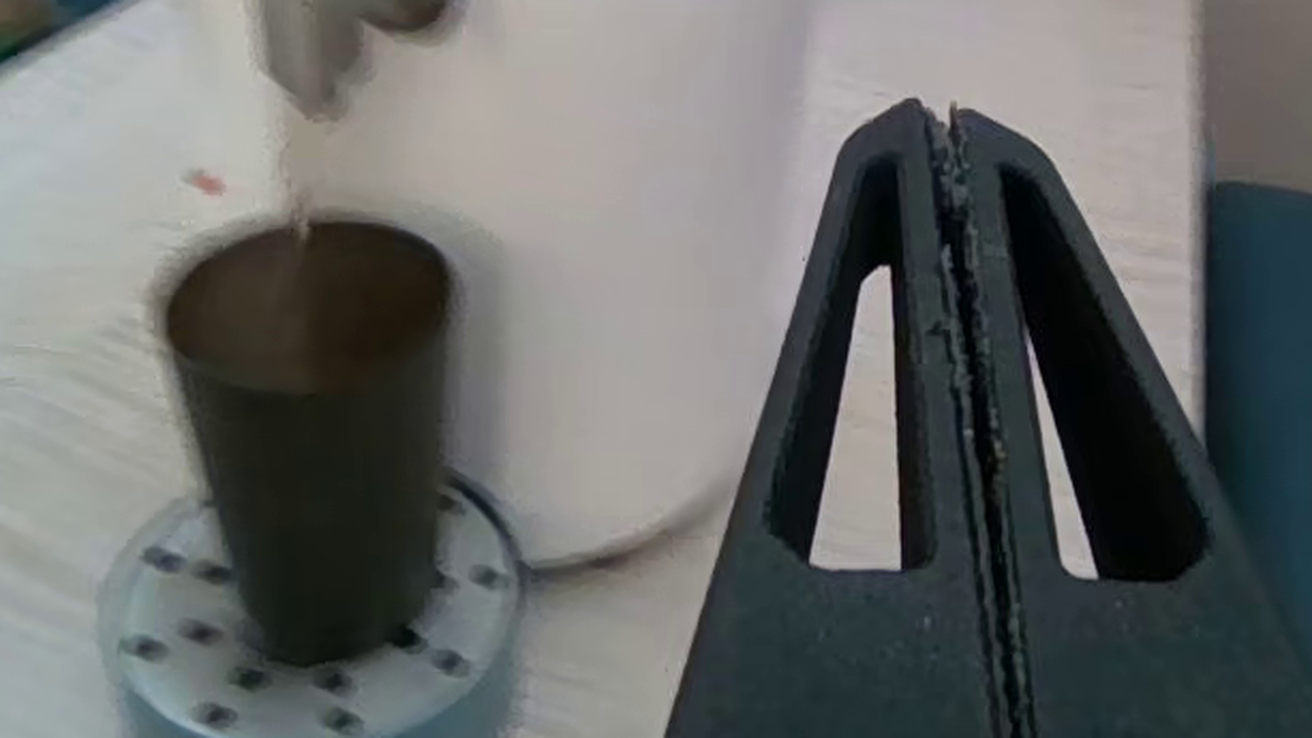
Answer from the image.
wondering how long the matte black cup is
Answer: Roughly 124 mm.
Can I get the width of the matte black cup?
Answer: That'd be about 64 mm.
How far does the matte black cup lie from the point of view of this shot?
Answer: 345 mm, roughly.
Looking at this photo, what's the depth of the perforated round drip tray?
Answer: Roughly 393 mm.
